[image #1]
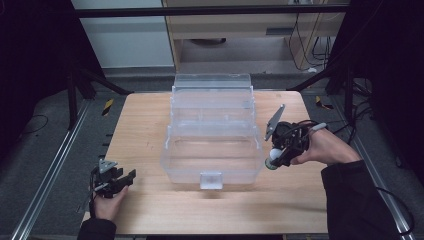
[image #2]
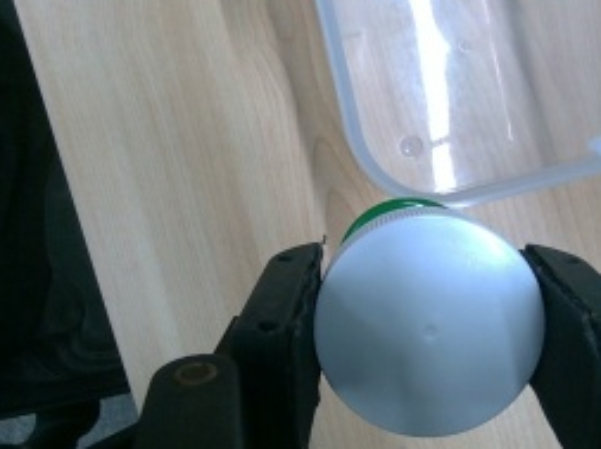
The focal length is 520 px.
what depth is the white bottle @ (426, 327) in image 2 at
Looks like 87 millimetres.

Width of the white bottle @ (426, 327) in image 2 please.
About 39 millimetres.

